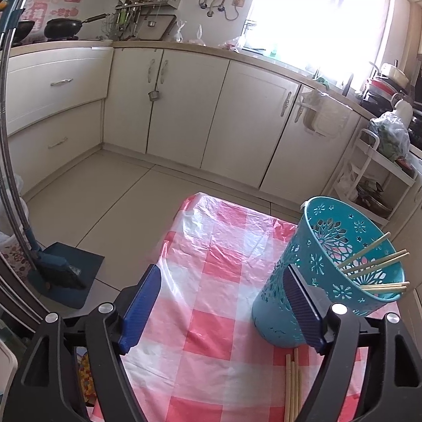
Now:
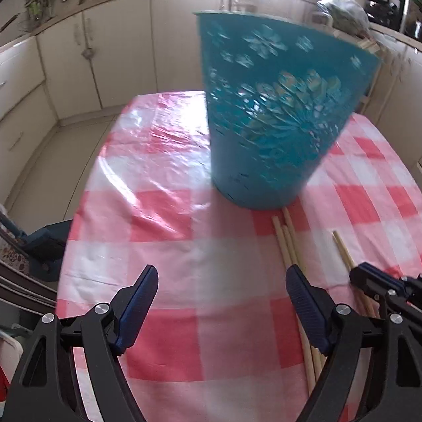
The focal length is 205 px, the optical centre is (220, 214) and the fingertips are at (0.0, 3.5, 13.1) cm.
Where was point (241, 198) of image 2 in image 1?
[271, 339]
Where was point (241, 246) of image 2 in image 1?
[261, 370]
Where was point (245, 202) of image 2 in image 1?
[272, 341]
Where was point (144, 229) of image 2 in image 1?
[195, 343]
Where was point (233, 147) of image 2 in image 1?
[279, 310]
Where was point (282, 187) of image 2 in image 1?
[302, 341]
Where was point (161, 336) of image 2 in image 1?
[194, 419]
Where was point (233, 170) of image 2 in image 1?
[275, 326]
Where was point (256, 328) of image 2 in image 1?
out of view
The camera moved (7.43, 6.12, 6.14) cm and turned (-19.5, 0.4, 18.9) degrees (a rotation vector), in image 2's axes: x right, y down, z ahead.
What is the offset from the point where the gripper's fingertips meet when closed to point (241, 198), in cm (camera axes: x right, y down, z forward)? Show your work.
Same point in image 1: (271, 339)
Lens distortion: too large to triangulate
Estimated depth ≈ 18.3 cm
Right of the camera = (x - centre x) × depth / focal length = (241 - 220) × 18.3 / 205 = 1.9 cm
Down from the camera = (y - centre y) × depth / focal length = (198 - 214) × 18.3 / 205 = -1.4 cm
From the fingertips = (right, down, depth) - fingertips = (1.9, -1.4, 18.3) - (0.0, 3.5, 13.1) = (1.9, -4.9, 5.2) cm
Between the fingers? no
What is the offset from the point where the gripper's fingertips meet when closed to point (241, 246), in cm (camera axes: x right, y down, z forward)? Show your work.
Same point in image 1: (261, 370)
Lens distortion: too large to triangulate
Estimated depth ≈ 16.9 cm
Right of the camera = (x - centre x) × depth / focal length = (241 - 220) × 16.9 / 205 = 1.7 cm
Down from the camera = (y - centre y) × depth / focal length = (246 - 214) × 16.9 / 205 = 2.6 cm
From the fingertips = (right, down, depth) - fingertips = (1.7, 2.6, 16.9) - (0.0, 3.5, 13.1) = (1.7, -0.9, 3.8) cm
Between the fingers? no
